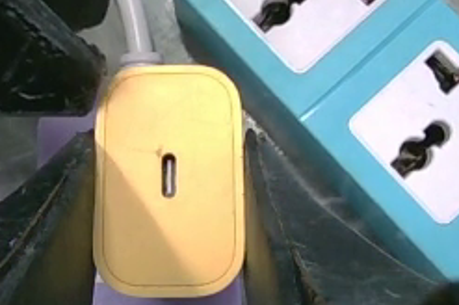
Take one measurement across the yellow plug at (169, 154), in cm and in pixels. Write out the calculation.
Physical span ≈ 4.2 cm
Edges: (169, 66), (169, 296)
Span in the image = 296 - 66 = 230 px
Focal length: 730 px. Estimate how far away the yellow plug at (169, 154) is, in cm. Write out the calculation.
Distance from the camera = focal length * physical span / span in the image = 730 * 4.2 / 230 = 13.3 cm
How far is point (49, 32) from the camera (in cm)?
12.2
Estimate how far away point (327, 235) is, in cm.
9.3
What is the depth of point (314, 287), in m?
0.076
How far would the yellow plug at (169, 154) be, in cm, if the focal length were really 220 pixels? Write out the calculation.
Distance from the camera = focal length * physical span / span in the image = 220 * 4.2 / 230 = 4.0 cm
